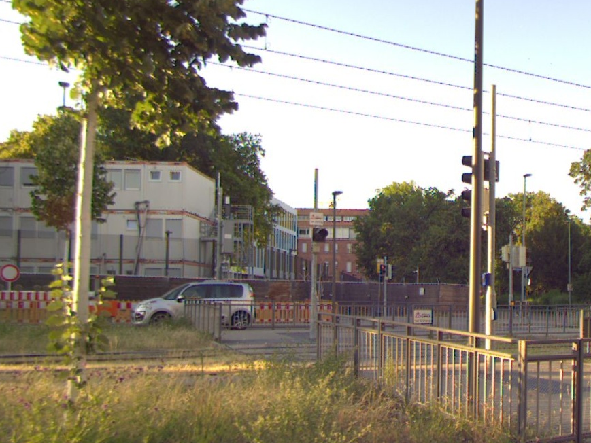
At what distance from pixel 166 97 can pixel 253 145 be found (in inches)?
2408

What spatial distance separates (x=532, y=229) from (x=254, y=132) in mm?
32228

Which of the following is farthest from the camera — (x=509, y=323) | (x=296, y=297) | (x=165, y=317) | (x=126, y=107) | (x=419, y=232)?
(x=419, y=232)

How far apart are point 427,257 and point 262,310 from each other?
2744 centimetres

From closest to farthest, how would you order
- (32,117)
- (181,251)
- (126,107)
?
(126,107), (181,251), (32,117)

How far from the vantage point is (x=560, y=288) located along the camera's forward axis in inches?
2579

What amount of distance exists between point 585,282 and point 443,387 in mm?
56908

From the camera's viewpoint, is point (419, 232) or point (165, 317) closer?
point (165, 317)

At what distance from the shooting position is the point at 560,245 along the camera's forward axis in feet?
233

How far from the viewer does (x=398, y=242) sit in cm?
6948

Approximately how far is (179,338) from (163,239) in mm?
25448

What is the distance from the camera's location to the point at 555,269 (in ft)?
234

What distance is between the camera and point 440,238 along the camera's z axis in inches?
1834

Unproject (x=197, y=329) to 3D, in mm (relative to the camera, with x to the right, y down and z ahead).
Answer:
(-2431, 2712, 17941)

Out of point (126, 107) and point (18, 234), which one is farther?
point (18, 234)

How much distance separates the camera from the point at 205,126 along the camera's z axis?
6797 mm

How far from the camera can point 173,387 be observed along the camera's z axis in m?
8.00

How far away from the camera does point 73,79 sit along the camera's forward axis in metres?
6.14

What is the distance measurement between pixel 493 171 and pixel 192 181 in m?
34.7

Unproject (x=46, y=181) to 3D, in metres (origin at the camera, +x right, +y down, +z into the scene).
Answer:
(-6.22, -0.94, 19.00)

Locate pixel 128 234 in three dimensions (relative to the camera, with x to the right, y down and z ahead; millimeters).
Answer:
(-9485, 868, 42187)

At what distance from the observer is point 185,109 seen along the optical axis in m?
6.45

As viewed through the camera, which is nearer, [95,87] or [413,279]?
[95,87]
